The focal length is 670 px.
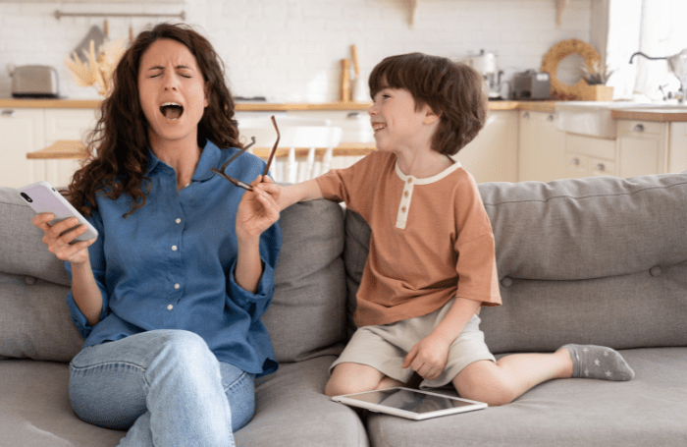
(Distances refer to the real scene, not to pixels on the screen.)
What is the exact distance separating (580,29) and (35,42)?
426 centimetres

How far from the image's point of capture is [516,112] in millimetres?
4875

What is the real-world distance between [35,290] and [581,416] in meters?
1.20

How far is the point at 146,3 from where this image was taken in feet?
16.6

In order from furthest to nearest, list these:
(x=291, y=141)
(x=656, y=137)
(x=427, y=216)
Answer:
(x=656, y=137) → (x=291, y=141) → (x=427, y=216)

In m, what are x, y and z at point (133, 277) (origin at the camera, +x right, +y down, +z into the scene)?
(-0.43, 0.11, 1.37)

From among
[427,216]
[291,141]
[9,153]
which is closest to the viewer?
[427,216]

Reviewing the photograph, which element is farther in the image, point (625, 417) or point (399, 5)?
point (399, 5)

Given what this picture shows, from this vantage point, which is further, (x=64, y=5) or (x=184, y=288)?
(x=64, y=5)

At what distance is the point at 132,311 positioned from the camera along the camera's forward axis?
1.35 m

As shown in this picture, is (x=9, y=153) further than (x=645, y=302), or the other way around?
(x=9, y=153)

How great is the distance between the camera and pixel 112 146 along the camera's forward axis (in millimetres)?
1474

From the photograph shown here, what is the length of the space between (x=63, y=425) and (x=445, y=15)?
476 cm

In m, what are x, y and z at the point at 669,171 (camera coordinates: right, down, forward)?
(1.43, -0.23, 2.91)

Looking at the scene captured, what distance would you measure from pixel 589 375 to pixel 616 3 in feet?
14.0

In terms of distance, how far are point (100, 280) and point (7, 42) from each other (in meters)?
4.41

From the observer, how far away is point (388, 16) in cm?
529

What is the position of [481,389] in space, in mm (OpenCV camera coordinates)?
(270, 325, 1306)

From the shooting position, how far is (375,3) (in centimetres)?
527

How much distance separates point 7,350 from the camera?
4.88ft

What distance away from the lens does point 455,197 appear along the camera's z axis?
146cm

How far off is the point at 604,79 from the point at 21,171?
422 centimetres

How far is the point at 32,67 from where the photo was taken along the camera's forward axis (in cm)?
474
